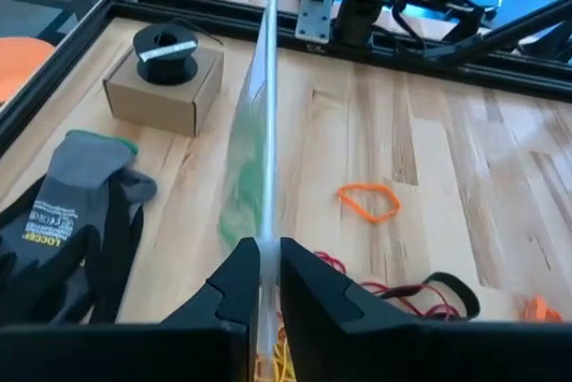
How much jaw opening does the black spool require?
~2in
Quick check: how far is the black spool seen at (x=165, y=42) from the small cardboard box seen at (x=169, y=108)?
~3in
